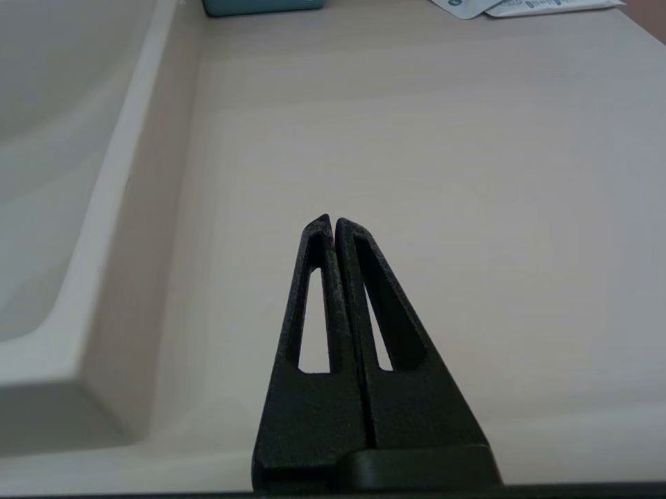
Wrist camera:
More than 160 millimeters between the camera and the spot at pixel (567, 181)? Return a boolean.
true
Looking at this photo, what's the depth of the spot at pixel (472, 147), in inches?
11.8
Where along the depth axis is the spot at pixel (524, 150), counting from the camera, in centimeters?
29.8
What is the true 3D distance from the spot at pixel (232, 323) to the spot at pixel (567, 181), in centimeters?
21.6
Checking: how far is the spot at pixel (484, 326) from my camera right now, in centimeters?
21.7
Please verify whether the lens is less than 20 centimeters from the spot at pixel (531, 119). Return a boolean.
false
